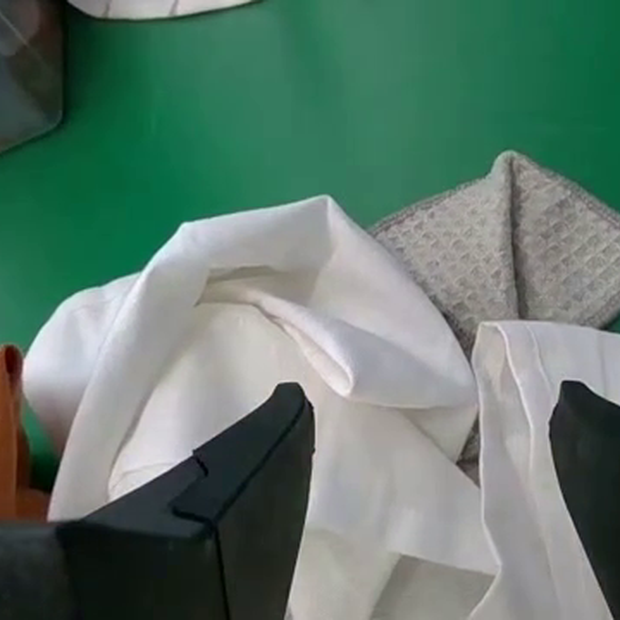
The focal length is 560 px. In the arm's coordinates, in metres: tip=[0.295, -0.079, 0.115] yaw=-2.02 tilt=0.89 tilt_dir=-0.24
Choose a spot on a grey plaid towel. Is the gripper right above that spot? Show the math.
Grey plaid towel: pixel (529, 241)
Where the gripper would land: (471, 486)
Error right in the picture ≈ 0.029 m
Error up in the picture ≈ 0.095 m
Picture right, in the arm's axes = (cos(yaw), sin(yaw)) = (cos(-2.02), sin(-2.02)) = (-0.434, -0.901)
Picture up, in the arm's axes = (-sin(yaw), cos(yaw)) = (0.901, -0.434)
Move = error right × picture right + error up × picture up = 0.029 × (-0.434, -0.901) + 0.095 × (0.901, -0.434) = (0.073, -0.067) m
New position = tip + move = (0.295, -0.079) + (0.073, -0.067) = (0.368, -0.146) m
Length of the move = √(0.073² + (-0.067)²) = 0.099 m
Lined up (within 0.02 m)? 0.099 ≥ 0.02, so no
